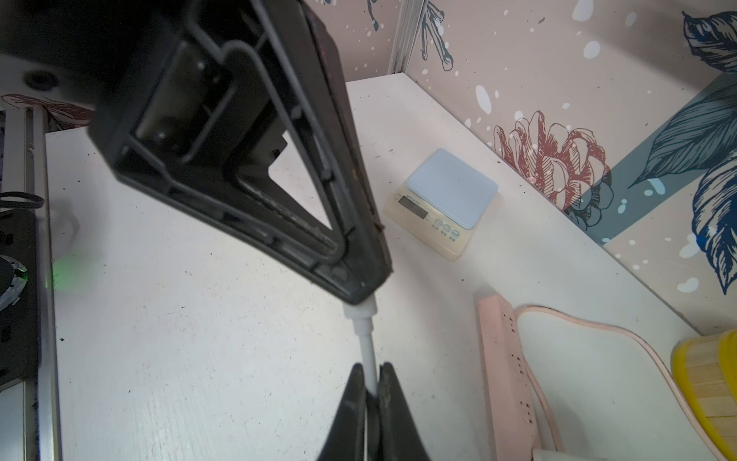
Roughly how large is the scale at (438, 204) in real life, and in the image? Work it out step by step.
Physical span: about 12.4 cm
Edges: (407, 179), (476, 224)
Apparent span = sqrt((476 - 407)^2 + (224 - 179)^2) = 82 px
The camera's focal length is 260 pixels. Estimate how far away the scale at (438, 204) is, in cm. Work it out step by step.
Distance = focal length * physical span / apparent span = 260 * 12.4 / 82 = 39.3 cm
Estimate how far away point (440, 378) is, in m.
0.29
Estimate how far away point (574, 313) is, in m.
0.37
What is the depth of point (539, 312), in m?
0.36
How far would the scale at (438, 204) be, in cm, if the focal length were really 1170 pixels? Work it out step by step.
Distance = focal length * physical span / apparent span = 1170 * 12.4 / 82 = 176.9 cm
